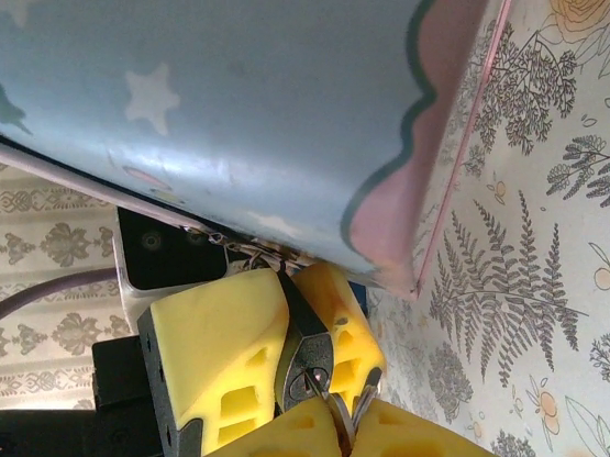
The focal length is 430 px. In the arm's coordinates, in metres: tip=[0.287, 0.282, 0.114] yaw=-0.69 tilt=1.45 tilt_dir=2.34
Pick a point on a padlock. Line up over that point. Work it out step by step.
Padlock: pixel (305, 359)
Where the gripper would land: right of the image
Offset right in the image: about -0.016 m
Offset up in the image: about 0.007 m
Image right, in the arm's axes = (cos(yaw), sin(yaw)) = (cos(-0.69), sin(-0.69)) = (0.771, -0.637)
Image up, in the arm's axes = (-sin(yaw), cos(yaw)) = (0.637, 0.771)
Move = offset right * image right + offset up * image up = -0.016 * (0.771, -0.637) + 0.007 * (0.637, 0.771) = (-0.008, 0.016) m
Goal = tip + move = (0.287, 0.282) + (-0.008, 0.016) = (0.279, 0.298) m
Length of the move = sqrt((-0.008)^2 + 0.016^2) = 0.018 m
Already lined up (within 0.02 m)? 0.018 < 0.02, so yes
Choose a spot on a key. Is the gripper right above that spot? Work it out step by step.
Key: pixel (336, 410)
Where the gripper would land: right of the image
Offset right in the image: about 0.007 m (measured parallel to the ground, though from here the point appears left of the landing spot)
Offset up in the image: about 0.009 m
Image right, in the arm's axes = (cos(yaw), sin(yaw)) = (cos(-0.69), sin(-0.69)) = (0.771, -0.637)
Image up, in the arm's axes = (-sin(yaw), cos(yaw)) = (0.637, 0.771)
Move = offset right * image right + offset up * image up = 0.007 * (0.771, -0.637) + 0.009 * (0.637, 0.771) = (0.011, 0.002) m
Goal = tip + move = (0.287, 0.282) + (0.011, 0.002) = (0.298, 0.284) m
Length of the move = sqrt(0.011^2 + 0.002^2) = 0.011 m
Lined up (within 0.02 m)? 0.011 < 0.02, so yes
